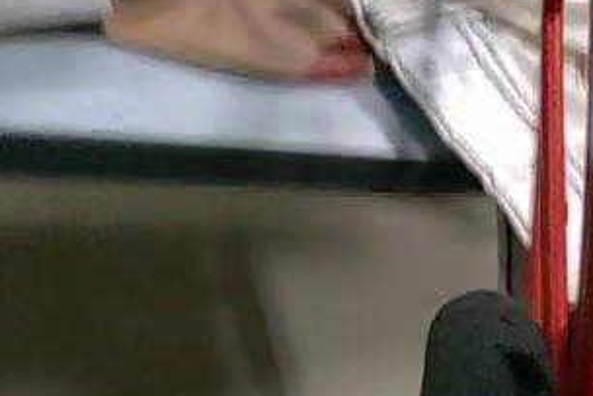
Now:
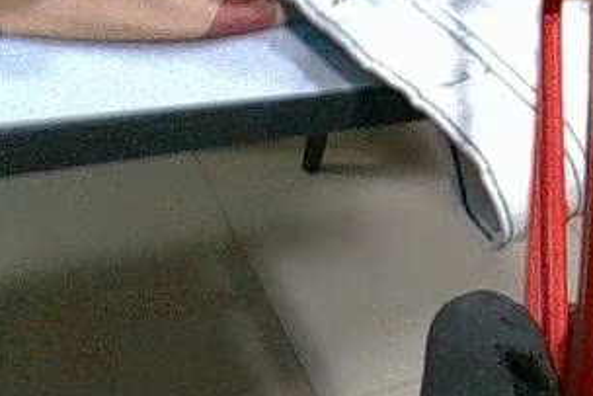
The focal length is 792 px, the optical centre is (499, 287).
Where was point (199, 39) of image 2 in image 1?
[294, 81]
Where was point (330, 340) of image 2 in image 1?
[308, 352]
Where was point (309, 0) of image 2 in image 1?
[402, 64]
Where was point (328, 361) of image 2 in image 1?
[302, 373]
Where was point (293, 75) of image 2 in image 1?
[371, 132]
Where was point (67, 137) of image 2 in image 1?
[152, 154]
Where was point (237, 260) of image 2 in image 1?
[233, 254]
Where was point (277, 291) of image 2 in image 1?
[267, 293]
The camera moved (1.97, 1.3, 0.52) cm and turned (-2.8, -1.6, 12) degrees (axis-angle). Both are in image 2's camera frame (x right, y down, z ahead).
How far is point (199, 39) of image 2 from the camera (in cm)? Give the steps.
In image 1: (294, 81)
Lens distortion: small
Corrected for the turn = (294, 81) rotated by (2.8, 1.6, -12) degrees = (272, 87)
Parallax in x = 272 − 199 = 73 px
Pixels from centre = 272 − 499 = -227 px
Depth = (focal length × move right − pixels from centre × move ahead) ÷ parallax = (792 × 1.97 − (-227) × 0.52) ÷ 73 = (1560.24 − (-118.04)) ÷ 73 = 1678.28 ÷ 73 = 23.0 cm
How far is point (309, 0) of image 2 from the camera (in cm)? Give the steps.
In image 1: (402, 64)
Lens distortion: small
Corrected for the turn = (402, 64) rotated by (2.8, 1.6, -12) degrees = (374, 46)
Parallax in x = 374 − 309 = 65 px
Pixels from centre = 374 − 499 = -125 px
Depth = (focal length × move right − pixels from centre × move ahead) ÷ parallax = (792 × 1.97 − (-125) × 0.52) ÷ 65 = (1560.24 − (-65)) ÷ 65 = 1625.24 ÷ 65 = 25.0 cm
